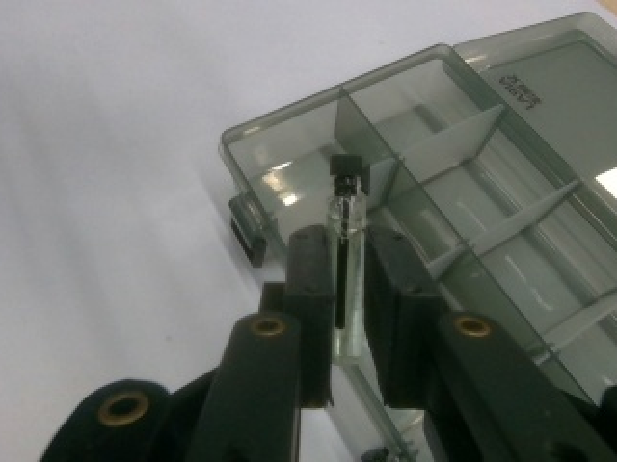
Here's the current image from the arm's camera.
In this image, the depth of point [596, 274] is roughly 207 millimetres.
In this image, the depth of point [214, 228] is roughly 213 millimetres.
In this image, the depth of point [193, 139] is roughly 238 millimetres.
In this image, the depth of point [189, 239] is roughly 210 millimetres.
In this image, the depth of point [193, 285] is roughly 199 millimetres.
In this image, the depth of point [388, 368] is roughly 75 millimetres.
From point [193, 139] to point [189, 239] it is 63 millimetres.
